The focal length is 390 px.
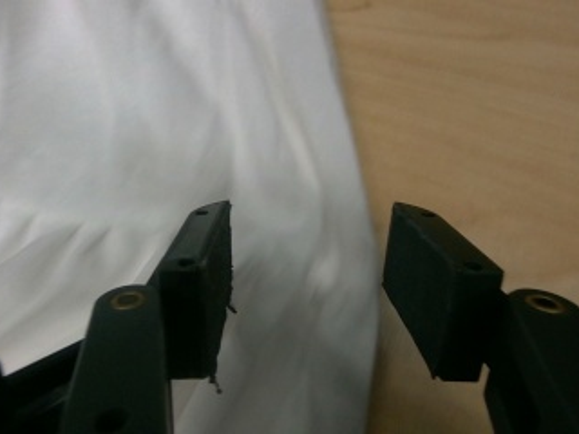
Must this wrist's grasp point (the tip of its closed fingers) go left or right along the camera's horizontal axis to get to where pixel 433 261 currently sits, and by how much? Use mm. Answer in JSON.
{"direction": "right", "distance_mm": 25}

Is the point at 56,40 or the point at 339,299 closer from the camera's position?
the point at 339,299

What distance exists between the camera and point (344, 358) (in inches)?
5.02

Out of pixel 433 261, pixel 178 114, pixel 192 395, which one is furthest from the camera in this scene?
pixel 178 114

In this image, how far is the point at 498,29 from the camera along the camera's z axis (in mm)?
179

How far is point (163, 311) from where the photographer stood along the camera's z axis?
7.0cm

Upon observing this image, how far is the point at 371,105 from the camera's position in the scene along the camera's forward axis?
163 mm

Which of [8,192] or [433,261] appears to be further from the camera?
[8,192]

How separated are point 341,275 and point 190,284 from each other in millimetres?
77

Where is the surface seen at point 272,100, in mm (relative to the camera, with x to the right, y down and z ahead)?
(-8, -50, 168)

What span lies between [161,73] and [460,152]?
0.429 feet

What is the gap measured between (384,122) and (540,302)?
4.06 inches

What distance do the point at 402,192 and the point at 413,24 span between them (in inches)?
3.36

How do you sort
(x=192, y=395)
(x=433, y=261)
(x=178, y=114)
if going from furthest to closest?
(x=178, y=114)
(x=192, y=395)
(x=433, y=261)

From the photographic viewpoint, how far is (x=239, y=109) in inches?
6.57

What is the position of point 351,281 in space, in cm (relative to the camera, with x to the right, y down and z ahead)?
(2.1, 2.2, 13.6)

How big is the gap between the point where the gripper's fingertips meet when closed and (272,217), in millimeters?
37

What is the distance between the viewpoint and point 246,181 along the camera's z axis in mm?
155

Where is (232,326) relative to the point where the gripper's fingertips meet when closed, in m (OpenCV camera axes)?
(-0.022, 0.028, 0.012)

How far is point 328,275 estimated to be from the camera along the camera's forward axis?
138mm

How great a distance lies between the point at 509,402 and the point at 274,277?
82 millimetres

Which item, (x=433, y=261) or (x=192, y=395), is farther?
(x=192, y=395)

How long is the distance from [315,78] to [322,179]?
5.0cm

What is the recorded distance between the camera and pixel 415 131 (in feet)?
0.51

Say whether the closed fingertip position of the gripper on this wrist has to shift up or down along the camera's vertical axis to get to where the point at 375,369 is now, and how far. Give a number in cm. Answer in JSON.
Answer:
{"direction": "down", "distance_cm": 4.3}

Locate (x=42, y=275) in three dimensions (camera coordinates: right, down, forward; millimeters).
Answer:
(-91, 22, 140)

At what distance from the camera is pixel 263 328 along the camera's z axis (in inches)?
5.08
